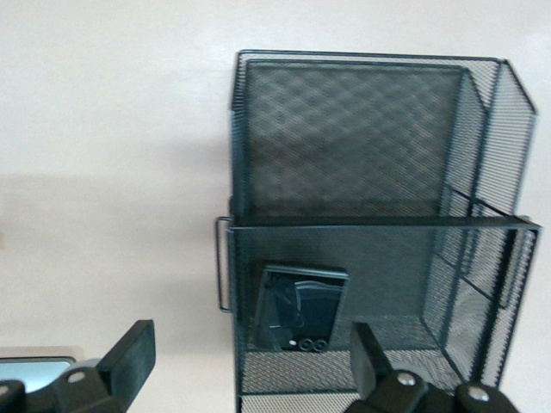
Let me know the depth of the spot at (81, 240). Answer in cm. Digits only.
41.0
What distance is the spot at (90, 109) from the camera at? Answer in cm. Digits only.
36.6
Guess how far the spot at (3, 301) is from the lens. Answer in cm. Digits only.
43.0
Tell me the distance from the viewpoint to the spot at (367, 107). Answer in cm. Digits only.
37.4
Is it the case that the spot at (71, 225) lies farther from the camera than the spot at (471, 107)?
Yes
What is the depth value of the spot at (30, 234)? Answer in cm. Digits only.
40.5
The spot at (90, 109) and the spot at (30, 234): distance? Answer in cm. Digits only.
17.6
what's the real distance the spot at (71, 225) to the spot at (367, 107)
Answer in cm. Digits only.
37.9
